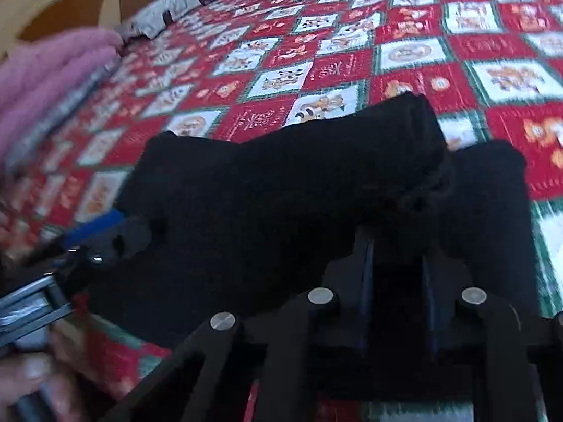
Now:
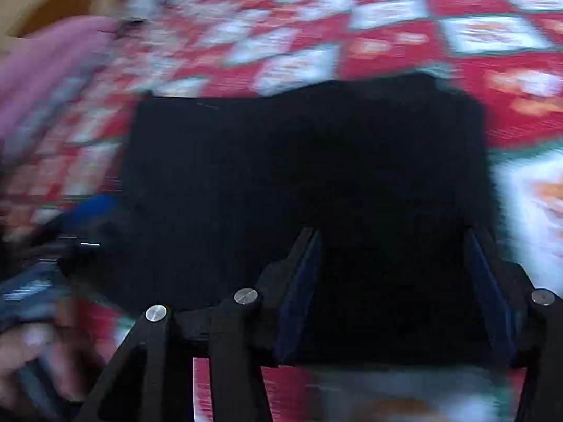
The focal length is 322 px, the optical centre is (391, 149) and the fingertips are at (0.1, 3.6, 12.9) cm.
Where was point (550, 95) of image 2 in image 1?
out of view
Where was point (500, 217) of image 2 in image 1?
[546, 267]
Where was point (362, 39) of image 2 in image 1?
[387, 81]
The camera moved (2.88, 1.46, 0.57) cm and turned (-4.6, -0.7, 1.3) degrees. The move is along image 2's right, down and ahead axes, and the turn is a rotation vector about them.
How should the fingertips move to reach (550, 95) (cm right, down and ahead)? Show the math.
Same point in image 1: out of view, so can't triangulate
Estimated depth ≈ 18.0 cm
Right of the camera ≈ 9.8 cm
Down from the camera ≈ -3.4 cm
Offset = (right, down, depth) − fingertips = (9.8, -3.4, 18.0) − (0.1, 3.6, 12.9) = (9.7, -7.0, 5.1) cm
Between the fingers? no
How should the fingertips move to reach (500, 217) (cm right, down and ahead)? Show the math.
Same point in image 1: (546, 267)
Lens distortion: too large to triangulate
Estimated depth ≈ 13.7 cm
Right of the camera ≈ 4.9 cm
Down from the camera ≈ 3.1 cm
Offset = (right, down, depth) − fingertips = (4.9, 3.1, 13.7) − (0.1, 3.6, 12.9) = (4.8, -0.5, 0.8) cm
Between the fingers? maybe
